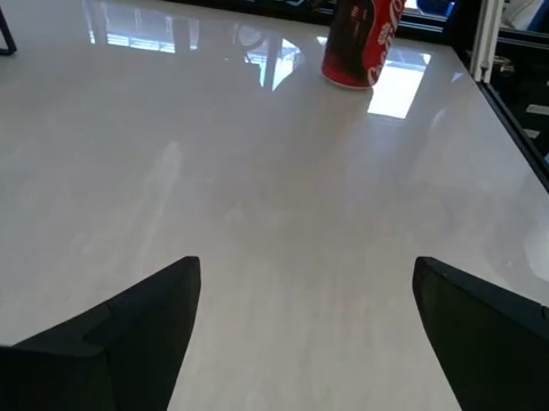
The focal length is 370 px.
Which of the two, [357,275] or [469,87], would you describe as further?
[469,87]

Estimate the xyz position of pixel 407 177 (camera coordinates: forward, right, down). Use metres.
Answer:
(0.315, 0.111, -0.023)

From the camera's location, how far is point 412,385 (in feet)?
0.624

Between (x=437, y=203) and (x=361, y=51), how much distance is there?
183 millimetres

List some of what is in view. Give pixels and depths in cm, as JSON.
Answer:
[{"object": "red can", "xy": [360, 42], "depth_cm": 37.7}]

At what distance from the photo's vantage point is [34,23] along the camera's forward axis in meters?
0.430

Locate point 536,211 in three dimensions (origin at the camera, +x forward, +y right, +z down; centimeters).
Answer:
(30.7, 21.3, 0.5)

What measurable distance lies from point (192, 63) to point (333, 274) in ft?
0.971

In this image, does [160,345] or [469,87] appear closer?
[160,345]

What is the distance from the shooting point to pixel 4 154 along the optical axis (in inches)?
10.48

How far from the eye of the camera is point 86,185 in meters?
0.256

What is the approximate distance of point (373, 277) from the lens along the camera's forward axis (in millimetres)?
235

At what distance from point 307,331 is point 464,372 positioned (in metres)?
0.128

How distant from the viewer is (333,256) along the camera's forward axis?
243 mm

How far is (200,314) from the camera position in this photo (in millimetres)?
201

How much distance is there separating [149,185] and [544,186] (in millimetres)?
337

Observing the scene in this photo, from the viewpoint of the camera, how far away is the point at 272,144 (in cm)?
32.2

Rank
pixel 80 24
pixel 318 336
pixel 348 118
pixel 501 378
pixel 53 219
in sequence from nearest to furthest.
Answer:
pixel 501 378 → pixel 318 336 → pixel 53 219 → pixel 348 118 → pixel 80 24
